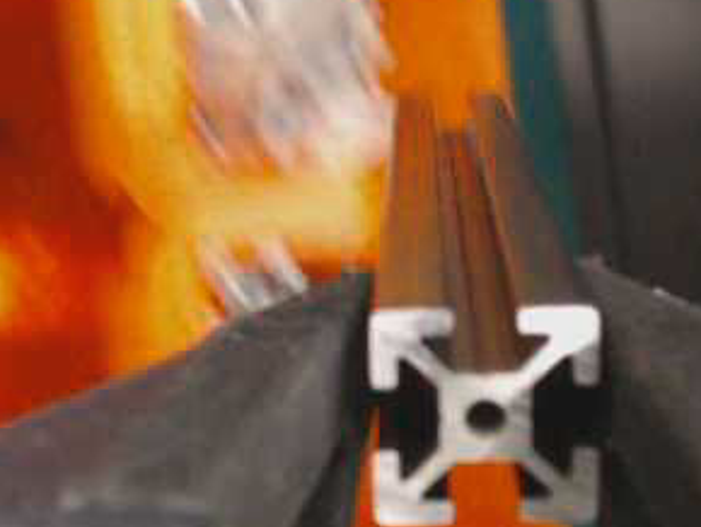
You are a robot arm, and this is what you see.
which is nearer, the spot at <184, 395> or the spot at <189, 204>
The spot at <184, 395>
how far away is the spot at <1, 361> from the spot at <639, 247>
~20.6cm
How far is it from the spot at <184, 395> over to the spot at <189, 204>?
~28.3cm
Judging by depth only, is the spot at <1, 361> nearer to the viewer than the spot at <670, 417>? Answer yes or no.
No
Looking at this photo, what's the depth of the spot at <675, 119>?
~50.4cm
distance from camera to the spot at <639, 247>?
~50.7cm
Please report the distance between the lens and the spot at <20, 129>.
~53.7cm
